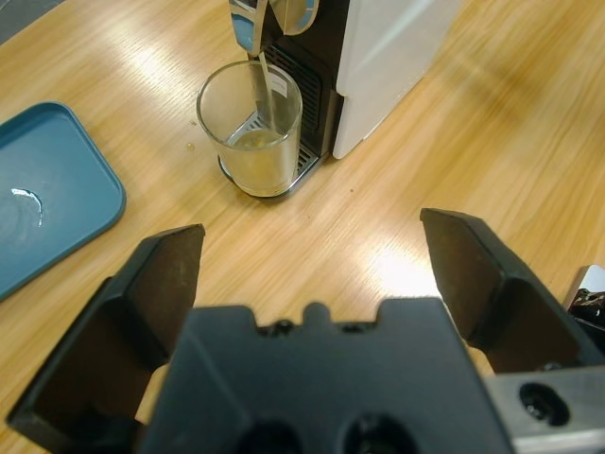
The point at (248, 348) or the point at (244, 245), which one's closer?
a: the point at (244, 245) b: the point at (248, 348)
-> b
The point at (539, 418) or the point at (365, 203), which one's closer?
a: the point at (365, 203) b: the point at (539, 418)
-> b
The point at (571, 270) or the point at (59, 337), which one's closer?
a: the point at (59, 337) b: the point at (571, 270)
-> a
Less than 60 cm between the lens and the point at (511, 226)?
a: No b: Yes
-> b
